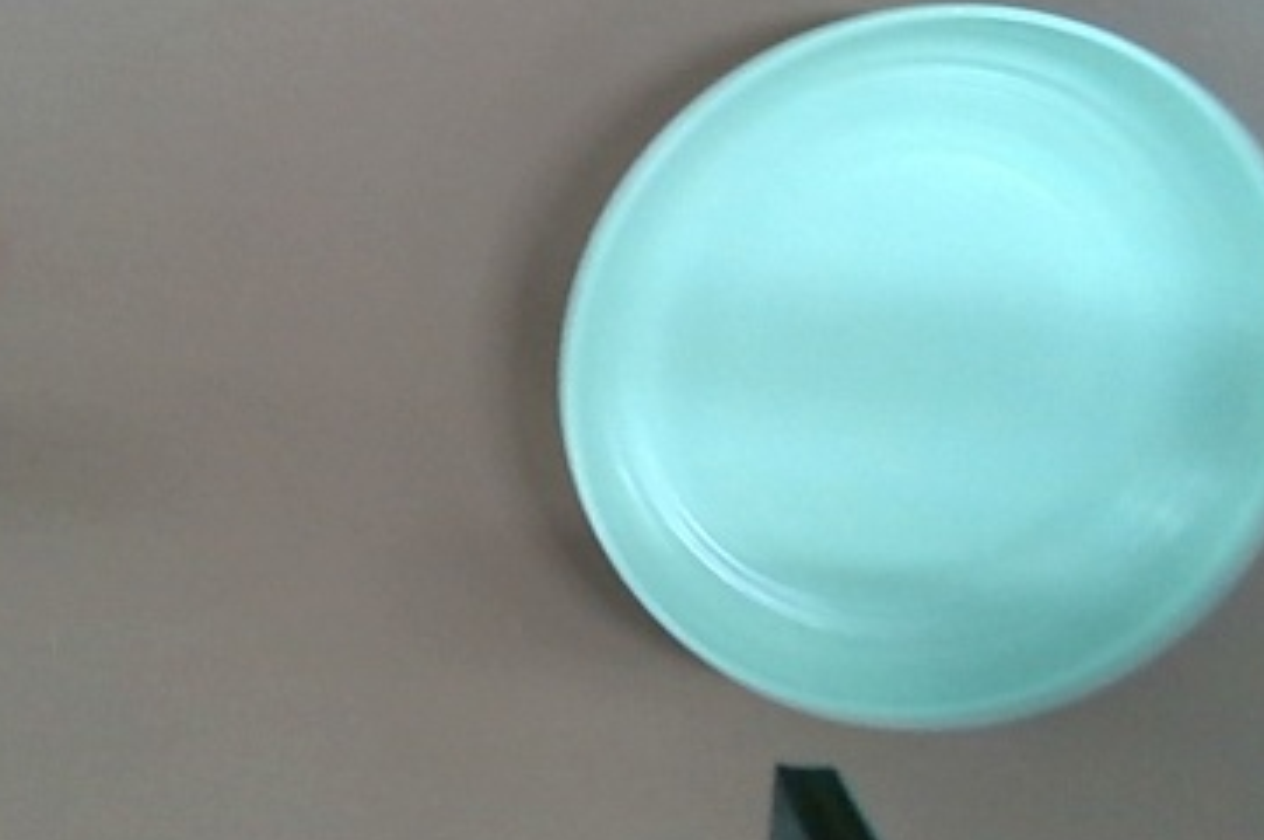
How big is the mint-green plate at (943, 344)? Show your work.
Actual span ≈ 19.8 cm
Opposite edges: (674, 632), (1209, 98)
Span in pixels = √((1209 - 674)² + (632 - 98)²) = 756 px
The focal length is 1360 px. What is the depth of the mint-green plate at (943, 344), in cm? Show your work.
Depth = focal length · actual span / span in pixels = 1360 · 19.8 / 756 = 35.6 cm
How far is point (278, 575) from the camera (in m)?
0.405
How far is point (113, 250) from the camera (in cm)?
38.5
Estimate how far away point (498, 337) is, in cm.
38.7
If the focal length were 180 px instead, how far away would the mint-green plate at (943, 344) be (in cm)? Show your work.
Depth = focal length · actual span / span in pixels = 180 · 19.8 / 756 = 4.7 cm
